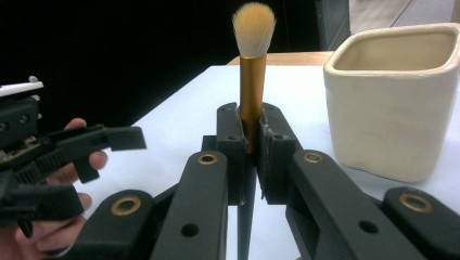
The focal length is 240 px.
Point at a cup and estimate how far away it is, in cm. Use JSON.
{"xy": [369, 88], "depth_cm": 16.5}
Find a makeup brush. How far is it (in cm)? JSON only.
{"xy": [254, 21], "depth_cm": 8.3}
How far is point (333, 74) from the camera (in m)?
0.18
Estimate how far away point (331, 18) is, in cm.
166.9
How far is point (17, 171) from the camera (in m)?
0.17
